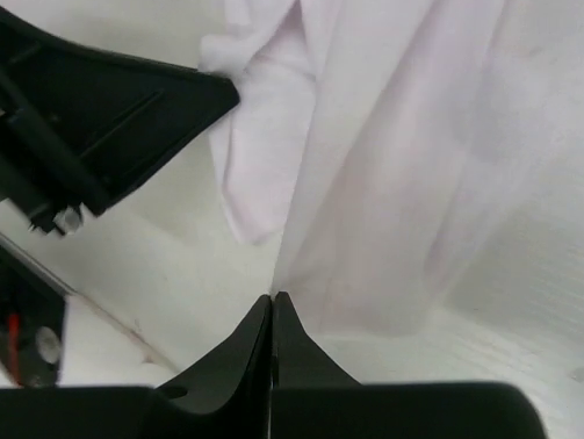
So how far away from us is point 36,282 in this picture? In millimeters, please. 359 millimeters
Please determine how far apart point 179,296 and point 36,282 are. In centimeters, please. 15.6 centimeters
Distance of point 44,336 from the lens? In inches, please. 14.2 inches
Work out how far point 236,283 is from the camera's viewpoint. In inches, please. 10.0 inches
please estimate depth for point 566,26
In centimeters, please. 16.1 centimeters
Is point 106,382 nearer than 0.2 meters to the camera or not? No
